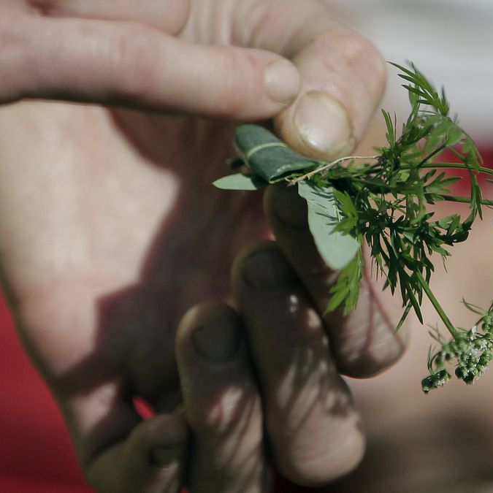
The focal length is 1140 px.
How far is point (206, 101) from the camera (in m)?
0.326
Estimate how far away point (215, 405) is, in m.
0.359
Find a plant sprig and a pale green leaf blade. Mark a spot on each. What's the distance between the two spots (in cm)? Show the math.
Plant sprig: pixel (415, 226), depth ≈ 27.9 cm
Pale green leaf blade: pixel (326, 225), depth ≈ 27.8 cm
Offset across the image ≈ 2.2 cm
Depth offset = 27.9 − 27.8 = 0.1 cm
Distance = √(offset across the image² + depth offset²) = √(2.2² + 0.1²) = 2.2 cm
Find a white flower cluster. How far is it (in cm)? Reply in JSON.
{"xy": [468, 351], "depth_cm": 26.9}
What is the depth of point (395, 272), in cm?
28.3
